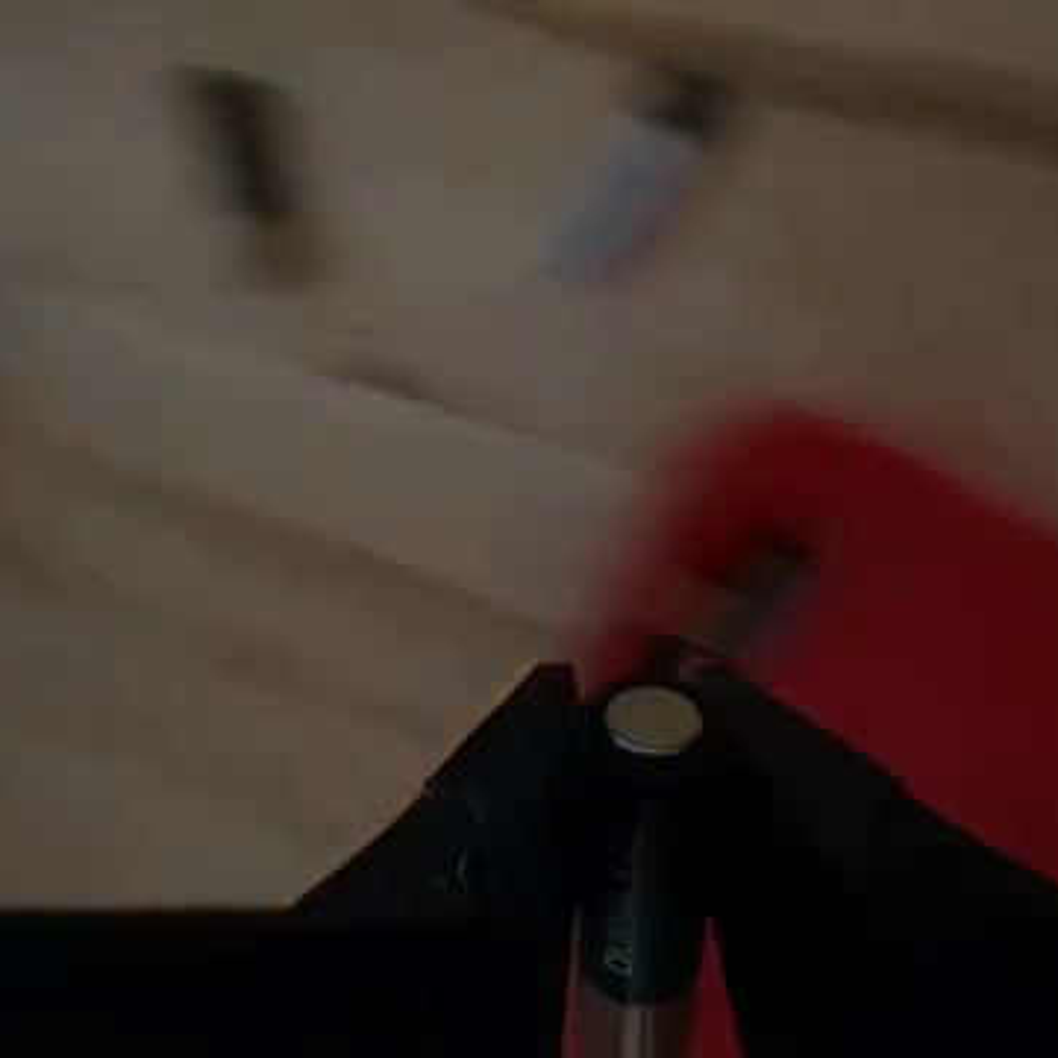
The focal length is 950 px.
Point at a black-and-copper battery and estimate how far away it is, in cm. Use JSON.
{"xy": [639, 912], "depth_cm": 8.3}
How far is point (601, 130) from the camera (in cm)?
20.3
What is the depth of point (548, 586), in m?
0.238
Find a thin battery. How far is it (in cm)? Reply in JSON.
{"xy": [665, 133], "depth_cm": 19.9}
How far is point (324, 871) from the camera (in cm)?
28.8
